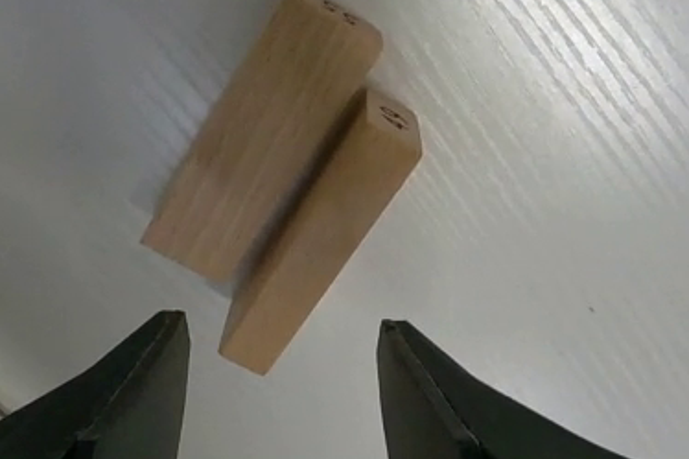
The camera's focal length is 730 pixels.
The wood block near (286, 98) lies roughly 0.052m from the fingertips.
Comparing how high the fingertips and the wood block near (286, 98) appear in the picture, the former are lower.
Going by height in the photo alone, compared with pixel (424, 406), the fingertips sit higher.
